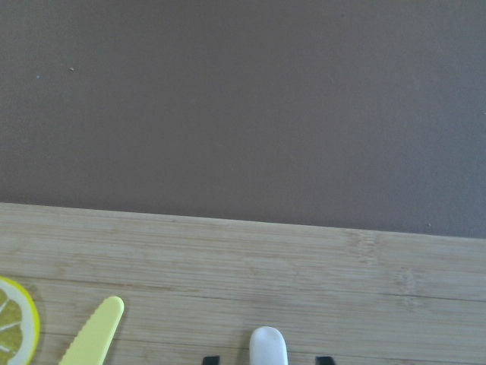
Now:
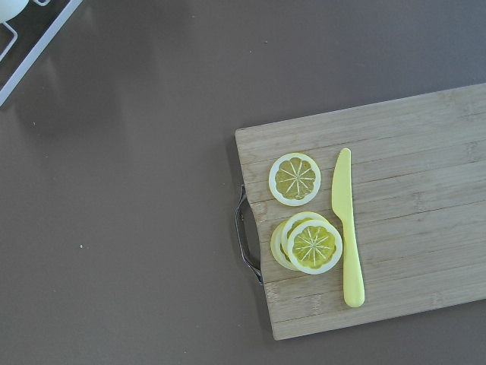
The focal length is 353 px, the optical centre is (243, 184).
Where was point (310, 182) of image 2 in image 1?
[3, 356]
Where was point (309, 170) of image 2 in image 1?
[14, 327]
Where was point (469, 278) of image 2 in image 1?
out of view
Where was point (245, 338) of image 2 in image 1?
out of view
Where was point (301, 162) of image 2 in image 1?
[6, 302]
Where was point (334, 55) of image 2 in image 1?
[178, 117]
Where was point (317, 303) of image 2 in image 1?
out of view
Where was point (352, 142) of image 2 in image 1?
[138, 288]
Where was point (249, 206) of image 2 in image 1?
out of view
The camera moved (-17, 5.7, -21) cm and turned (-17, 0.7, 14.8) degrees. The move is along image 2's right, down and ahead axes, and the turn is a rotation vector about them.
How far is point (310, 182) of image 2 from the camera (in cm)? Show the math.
Same point in image 1: (3, 356)
Lens distortion: small
With the camera's turn undone = (3, 356) rotated by (17, -0.7, -14.8) degrees = (58, 290)
Shift in x = 58 − 310 = -252 px
Pixels from centre = 58 − 243 = -185 px
Depth = (focal length × move right − pixels from centre × move ahead) ÷ shift = (353 × (-17) − (-185) × (-21)) ÷ (-252) = (-6001 − 3885) ÷ (-252) = -9886 ÷ (-252) = 39.2 cm
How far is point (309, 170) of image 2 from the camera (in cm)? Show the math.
Same point in image 1: (14, 327)
Lens distortion: small
With the camera's turn undone = (14, 327) rotated by (17, -0.7, -14.8) degrees = (57, 265)
Shift in x = 57 − 309 = -252 px
Pixels from centre = 57 − 243 = -186 px
Depth = (focal length × move right − pixels from centre × move ahead) ÷ shift = (353 × (-17) − (-186) × (-21)) ÷ (-252) = (-6001 − 3906) ÷ (-252) = -9907 ÷ (-252) = 39.3 cm
